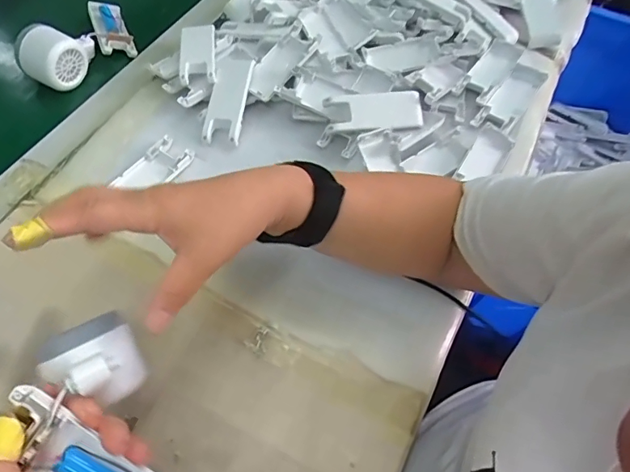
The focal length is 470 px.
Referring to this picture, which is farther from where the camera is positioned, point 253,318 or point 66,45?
point 66,45

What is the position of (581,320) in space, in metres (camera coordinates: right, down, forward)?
(0.147, 0.047, 0.275)

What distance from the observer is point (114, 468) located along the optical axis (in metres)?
0.254

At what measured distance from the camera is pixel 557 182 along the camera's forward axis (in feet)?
1.074

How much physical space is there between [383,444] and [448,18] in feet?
1.547

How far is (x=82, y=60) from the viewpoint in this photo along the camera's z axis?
49.8cm

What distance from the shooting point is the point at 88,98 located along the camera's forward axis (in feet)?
1.775

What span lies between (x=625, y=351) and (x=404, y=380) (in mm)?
176

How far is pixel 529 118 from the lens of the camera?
53.6cm

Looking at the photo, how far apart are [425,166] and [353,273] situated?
15.8 cm

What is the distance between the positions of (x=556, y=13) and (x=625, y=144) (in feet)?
0.986

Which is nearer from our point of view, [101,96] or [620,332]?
[620,332]

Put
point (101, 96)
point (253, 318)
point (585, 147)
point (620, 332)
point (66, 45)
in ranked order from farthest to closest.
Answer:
point (585, 147) > point (101, 96) > point (66, 45) > point (253, 318) > point (620, 332)

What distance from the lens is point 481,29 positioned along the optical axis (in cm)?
57.7

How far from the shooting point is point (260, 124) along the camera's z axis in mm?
501

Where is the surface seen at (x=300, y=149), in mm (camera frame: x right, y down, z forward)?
(-16, -90, 488)

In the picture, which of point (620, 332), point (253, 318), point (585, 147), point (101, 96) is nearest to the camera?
point (620, 332)

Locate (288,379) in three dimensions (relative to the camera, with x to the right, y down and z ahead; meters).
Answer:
(-0.022, 0.116, 0.378)

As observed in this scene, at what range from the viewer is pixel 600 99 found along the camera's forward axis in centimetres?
77.9

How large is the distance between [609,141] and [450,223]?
23.77 inches

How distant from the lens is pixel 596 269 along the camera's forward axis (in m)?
0.270

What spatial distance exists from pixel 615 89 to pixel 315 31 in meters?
0.503
